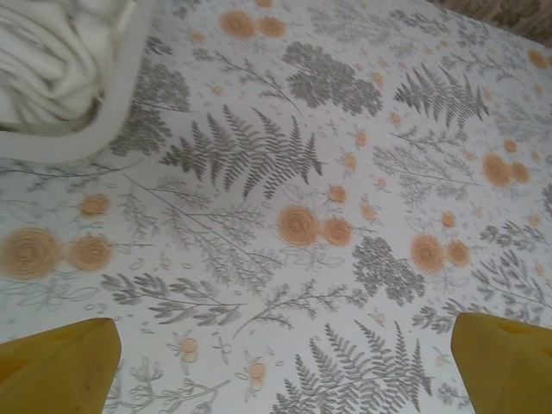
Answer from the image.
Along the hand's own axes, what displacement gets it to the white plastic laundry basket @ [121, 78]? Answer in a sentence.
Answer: The gripper should go 97 millimeters to the left, 54 millimeters up and 144 millimeters forward.
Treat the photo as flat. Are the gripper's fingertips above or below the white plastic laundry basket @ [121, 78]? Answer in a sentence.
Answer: The gripper's fingertips appear below the white plastic laundry basket @ [121, 78] in the photo.
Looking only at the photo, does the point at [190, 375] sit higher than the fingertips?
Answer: No.
